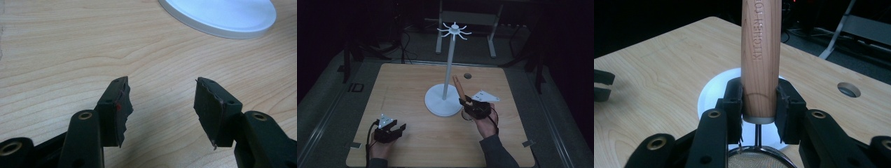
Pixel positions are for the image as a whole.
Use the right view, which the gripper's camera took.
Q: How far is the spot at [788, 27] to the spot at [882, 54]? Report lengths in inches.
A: about 38.9 in
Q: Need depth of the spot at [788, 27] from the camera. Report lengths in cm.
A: about 186.5 cm
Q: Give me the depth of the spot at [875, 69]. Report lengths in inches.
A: about 54.1 in
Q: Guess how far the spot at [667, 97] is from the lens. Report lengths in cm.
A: about 31.9 cm
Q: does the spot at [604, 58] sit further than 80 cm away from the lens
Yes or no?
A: no
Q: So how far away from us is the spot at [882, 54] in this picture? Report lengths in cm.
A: about 151.7 cm
